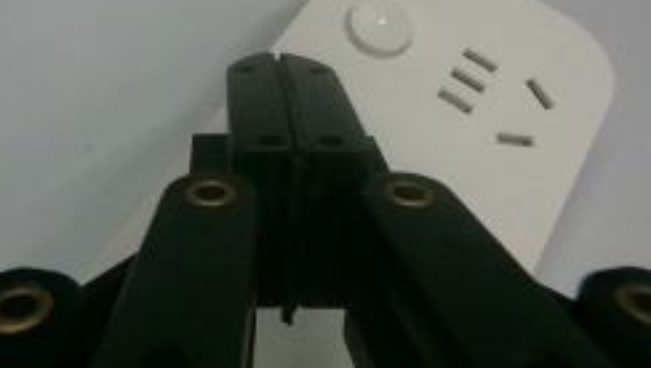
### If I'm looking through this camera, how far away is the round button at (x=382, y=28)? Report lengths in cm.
12.8

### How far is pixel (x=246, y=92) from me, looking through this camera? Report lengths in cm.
9.7

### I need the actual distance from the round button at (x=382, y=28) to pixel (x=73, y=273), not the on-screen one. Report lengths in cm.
8.9

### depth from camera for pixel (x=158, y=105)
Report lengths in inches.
5.8

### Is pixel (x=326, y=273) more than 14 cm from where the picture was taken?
nope

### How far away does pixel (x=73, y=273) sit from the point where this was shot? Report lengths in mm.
127

